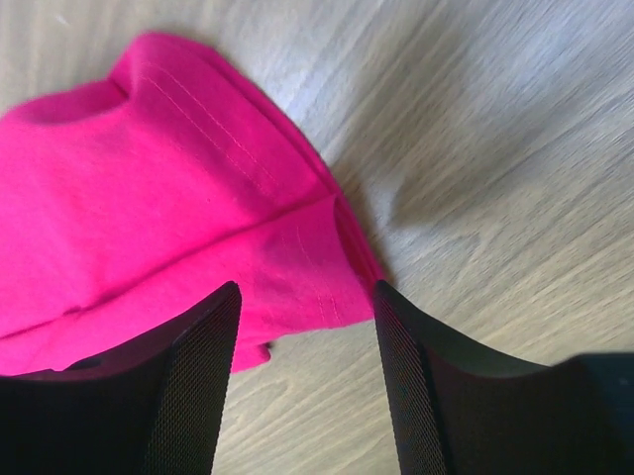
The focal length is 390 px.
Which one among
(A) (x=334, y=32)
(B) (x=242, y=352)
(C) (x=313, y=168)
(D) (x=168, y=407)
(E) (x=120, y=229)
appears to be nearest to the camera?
(D) (x=168, y=407)

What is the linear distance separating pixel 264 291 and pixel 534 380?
14.6 centimetres

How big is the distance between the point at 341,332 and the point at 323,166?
9.4cm

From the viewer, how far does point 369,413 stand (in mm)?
239

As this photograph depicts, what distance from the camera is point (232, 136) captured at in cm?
14.7

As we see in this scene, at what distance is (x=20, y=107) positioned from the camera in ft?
0.452

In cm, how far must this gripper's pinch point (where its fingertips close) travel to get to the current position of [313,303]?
3.0

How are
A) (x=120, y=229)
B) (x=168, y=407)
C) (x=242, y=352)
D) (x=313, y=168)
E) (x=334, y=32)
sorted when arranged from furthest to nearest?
1. (x=242, y=352)
2. (x=120, y=229)
3. (x=313, y=168)
4. (x=334, y=32)
5. (x=168, y=407)

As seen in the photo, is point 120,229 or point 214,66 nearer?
point 214,66

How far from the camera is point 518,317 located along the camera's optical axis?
0.175m

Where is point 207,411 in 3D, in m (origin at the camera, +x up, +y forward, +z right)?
(-0.047, 0.108, -0.031)

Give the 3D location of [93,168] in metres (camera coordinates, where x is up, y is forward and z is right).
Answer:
(0.028, 0.152, -0.088)

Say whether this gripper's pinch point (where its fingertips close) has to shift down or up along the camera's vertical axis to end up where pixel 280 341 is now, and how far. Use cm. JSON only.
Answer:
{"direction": "down", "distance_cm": 3.9}

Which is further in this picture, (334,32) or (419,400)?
(334,32)

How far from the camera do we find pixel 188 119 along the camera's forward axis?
0.137m

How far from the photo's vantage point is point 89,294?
0.213m

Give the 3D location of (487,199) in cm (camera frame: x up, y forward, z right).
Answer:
(1.6, 15.0, 6.5)

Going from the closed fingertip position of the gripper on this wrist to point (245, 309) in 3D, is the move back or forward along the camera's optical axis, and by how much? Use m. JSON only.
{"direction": "forward", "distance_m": 0.039}

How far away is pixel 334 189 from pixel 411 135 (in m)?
0.037

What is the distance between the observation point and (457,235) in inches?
6.35

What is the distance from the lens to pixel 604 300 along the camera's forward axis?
0.526ft

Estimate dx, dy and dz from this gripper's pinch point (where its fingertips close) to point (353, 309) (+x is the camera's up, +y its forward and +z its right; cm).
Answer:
(-1.2, 2.7, 2.0)

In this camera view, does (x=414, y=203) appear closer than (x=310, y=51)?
No

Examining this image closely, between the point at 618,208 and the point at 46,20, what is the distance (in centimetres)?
23.1

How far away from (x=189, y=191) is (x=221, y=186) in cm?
1.4

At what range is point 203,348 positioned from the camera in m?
0.105

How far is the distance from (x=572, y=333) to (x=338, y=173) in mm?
126
